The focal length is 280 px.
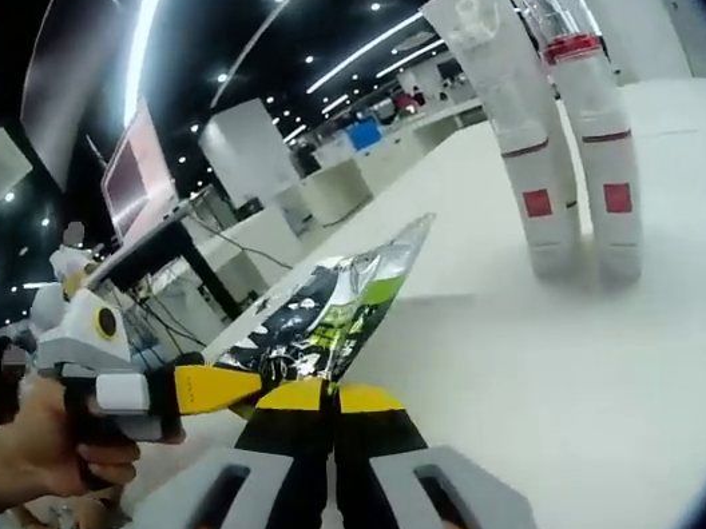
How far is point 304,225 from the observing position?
4.225 m

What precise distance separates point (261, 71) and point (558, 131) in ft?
15.600

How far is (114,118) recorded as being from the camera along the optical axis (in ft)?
6.759

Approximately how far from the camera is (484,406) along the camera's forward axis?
0.360ft

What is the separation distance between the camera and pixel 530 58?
0.327ft

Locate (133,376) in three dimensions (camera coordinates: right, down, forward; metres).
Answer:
(-0.111, 0.059, 0.104)

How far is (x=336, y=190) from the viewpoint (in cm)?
348.7

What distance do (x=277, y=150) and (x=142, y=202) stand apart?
4.357 meters

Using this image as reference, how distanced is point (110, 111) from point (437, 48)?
5.724 metres

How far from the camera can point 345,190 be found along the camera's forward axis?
357.3 centimetres

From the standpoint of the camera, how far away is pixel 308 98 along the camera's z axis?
5.009 metres

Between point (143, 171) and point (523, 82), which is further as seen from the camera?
point (143, 171)

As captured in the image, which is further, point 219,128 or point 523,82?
point 219,128

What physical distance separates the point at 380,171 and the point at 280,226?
4.126 ft

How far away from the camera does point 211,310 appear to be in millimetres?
1525

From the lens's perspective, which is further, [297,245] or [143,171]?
[297,245]

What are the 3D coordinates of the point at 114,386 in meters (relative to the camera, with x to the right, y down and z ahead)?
(-0.121, 0.065, 0.096)
